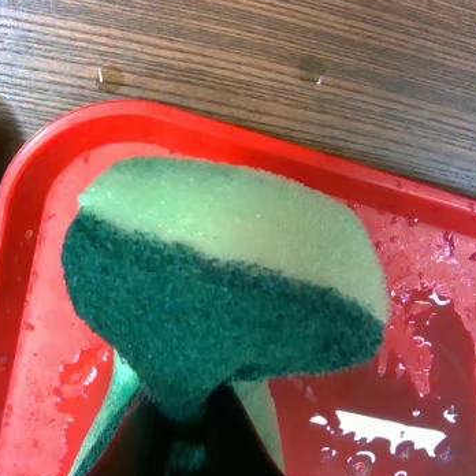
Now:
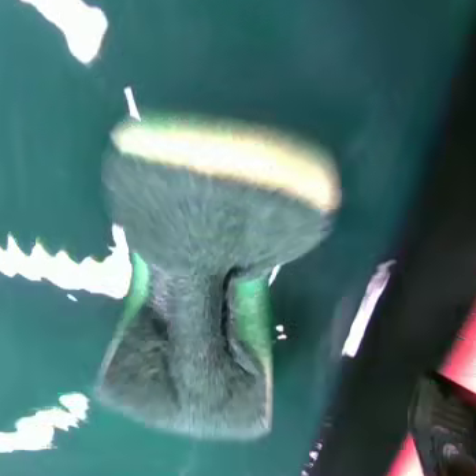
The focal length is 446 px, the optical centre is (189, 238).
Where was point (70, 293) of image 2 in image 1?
out of view
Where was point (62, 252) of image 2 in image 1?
out of view
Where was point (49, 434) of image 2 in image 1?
out of view
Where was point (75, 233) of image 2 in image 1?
out of view
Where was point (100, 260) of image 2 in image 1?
out of view
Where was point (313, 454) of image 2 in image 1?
out of view
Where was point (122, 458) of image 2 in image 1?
out of view
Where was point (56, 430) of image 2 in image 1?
out of view
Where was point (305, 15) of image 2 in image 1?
out of view
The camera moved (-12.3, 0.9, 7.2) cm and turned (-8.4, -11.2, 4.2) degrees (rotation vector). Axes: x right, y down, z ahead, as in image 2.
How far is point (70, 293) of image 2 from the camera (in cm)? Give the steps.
In image 1: out of view, so can't triangulate
Depth ≈ 15.0 cm
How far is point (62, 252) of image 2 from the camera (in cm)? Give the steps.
In image 1: out of view, so can't triangulate
Depth ≈ 14.2 cm
